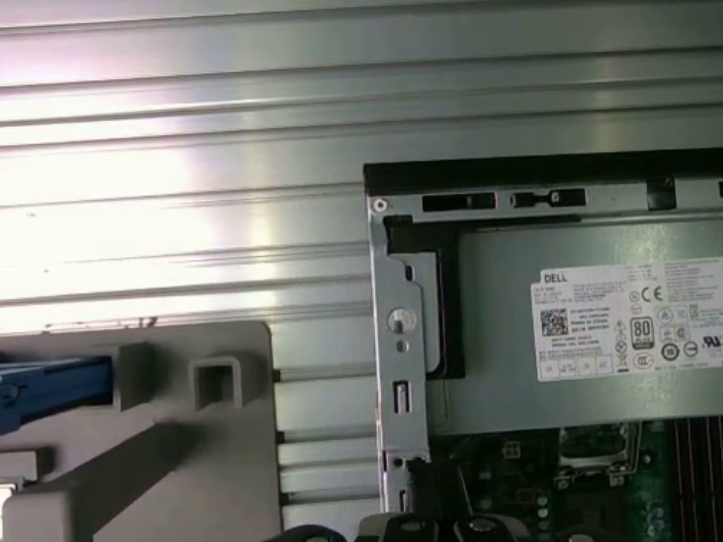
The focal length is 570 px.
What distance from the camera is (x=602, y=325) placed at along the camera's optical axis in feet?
0.694

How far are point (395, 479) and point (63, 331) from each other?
280mm

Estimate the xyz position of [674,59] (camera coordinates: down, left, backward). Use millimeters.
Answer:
(-145, -215, -375)

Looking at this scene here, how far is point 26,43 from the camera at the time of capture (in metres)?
0.391

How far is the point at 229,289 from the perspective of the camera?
378 millimetres

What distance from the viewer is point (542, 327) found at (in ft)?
0.696

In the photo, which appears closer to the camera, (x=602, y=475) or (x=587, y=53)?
(x=602, y=475)

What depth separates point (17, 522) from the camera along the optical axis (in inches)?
8.96

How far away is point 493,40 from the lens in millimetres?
380

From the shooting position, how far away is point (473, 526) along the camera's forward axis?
0.114m

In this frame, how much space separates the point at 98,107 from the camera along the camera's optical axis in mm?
388

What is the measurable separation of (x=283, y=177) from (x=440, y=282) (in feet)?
0.675

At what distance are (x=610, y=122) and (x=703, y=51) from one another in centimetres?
8.4

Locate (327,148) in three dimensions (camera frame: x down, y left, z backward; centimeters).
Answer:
(-8.1, 2.3, -38.0)

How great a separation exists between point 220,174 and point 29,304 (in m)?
0.150

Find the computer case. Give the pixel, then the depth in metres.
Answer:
(400, 329), 0.200 metres

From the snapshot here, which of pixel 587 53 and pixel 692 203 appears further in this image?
pixel 587 53
